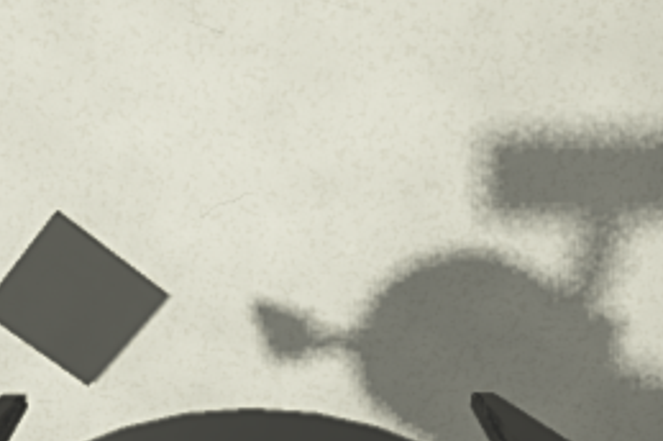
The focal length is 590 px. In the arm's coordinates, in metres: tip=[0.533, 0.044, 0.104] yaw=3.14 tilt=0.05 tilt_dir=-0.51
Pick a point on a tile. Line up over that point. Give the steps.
Tile: pixel (72, 298)
Spot straight below the gripper: (264, 228)
Offset right in the picture ≈ -0.084 m
Offset up in the picture ≈ -0.032 m
Picture right, in the arm's axes = (cos(yaw), sin(yaw)) = (cos(3.14), sin(3.14)) = (-1.000, 0.002)
Picture up, in the arm's axes = (-sin(yaw), cos(yaw)) = (-0.002, -1.000)
Move = offset right × picture right + offset up × picture up = -0.084 × (-1.000, 0.002) + (-0.032) × (-0.002, -1.000) = (0.084, 0.032) m
Goal = tip + move = (0.533, 0.044) + (0.084, 0.032) = (0.617, 0.076) m
Length of the move = √(0.084² + 0.032²) = 0.090 m
Lined up already (within 0.02 m)? 0.090 ≥ 0.02, so no
